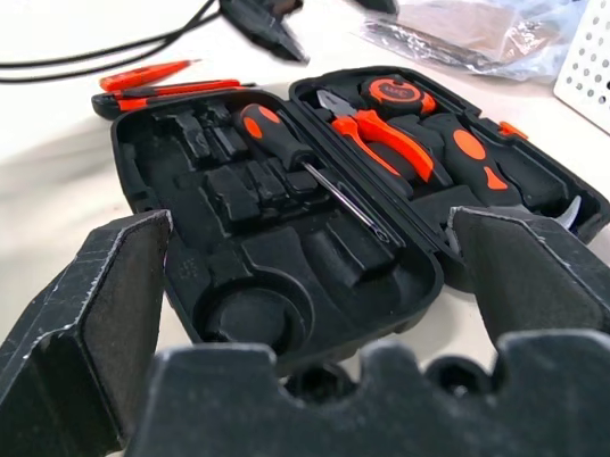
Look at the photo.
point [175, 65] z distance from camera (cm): 45
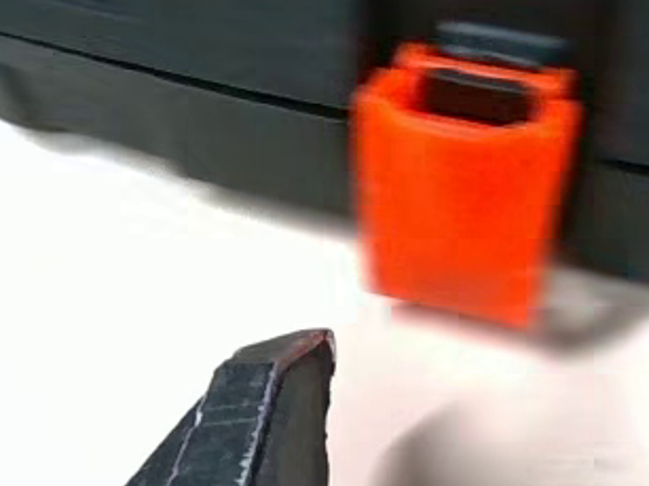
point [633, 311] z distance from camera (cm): 14
